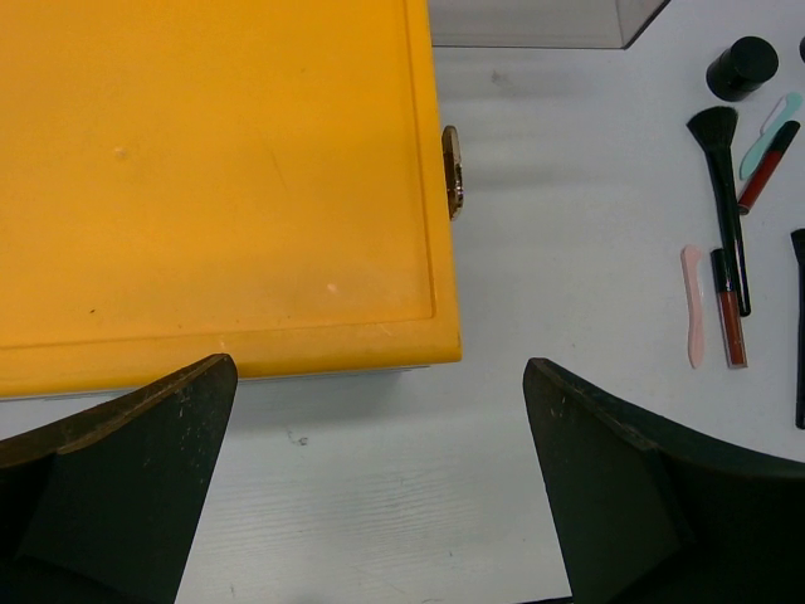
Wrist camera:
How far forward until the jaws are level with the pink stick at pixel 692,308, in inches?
7.3 inches
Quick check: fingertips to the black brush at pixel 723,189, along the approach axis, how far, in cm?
27.6 centimetres
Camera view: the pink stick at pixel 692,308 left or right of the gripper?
right
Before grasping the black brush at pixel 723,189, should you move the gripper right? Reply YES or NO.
YES
